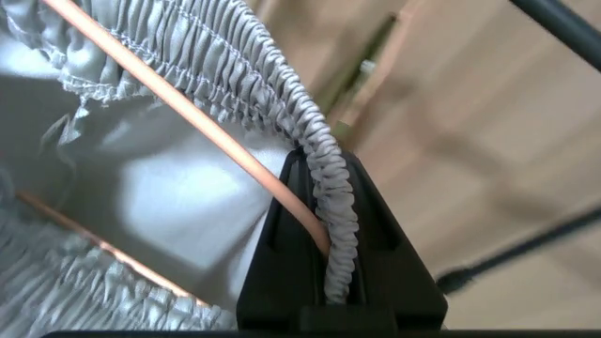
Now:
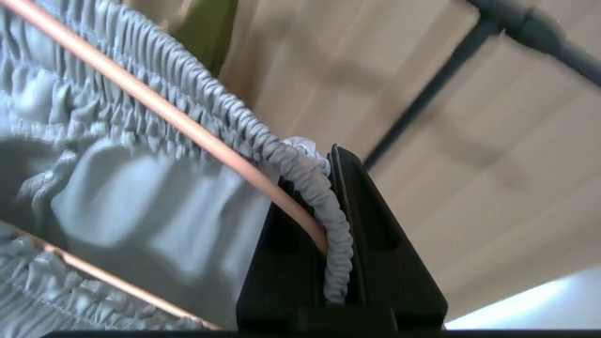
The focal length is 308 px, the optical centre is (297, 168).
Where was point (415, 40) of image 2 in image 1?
[546, 135]
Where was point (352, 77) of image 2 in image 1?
[461, 155]
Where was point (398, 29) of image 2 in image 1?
[529, 120]
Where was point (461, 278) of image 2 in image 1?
out of view
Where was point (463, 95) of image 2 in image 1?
[587, 201]
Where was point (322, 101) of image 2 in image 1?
[419, 171]
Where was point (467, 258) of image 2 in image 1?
out of view
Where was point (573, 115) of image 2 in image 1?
out of view
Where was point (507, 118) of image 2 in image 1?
out of view
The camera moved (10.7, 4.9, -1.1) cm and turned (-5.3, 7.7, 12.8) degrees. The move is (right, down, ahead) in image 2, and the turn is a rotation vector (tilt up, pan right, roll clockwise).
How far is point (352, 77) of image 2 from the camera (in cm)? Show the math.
Same point in image 1: (461, 155)
Lens distortion: small
Without the rotation = (461, 155) rotated by (5.3, -7.7, -12.8) degrees = (404, 98)
Disparity in x = 404 - 352 = 52 px
Pixels from centre = 404 - 297 = 107 px
Depth = (focal length * move right - pixels from centre * move ahead) / disparity = (308 * 10.7 - 107 * (-1.1)) / 52 = (3295.6 - (-117.7)) / 52 = 3413.3 / 52 = 65.6 cm
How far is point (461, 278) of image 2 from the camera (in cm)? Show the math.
Same point in image 1: out of view, so can't triangulate
Depth by eye ≈ 108.5 cm
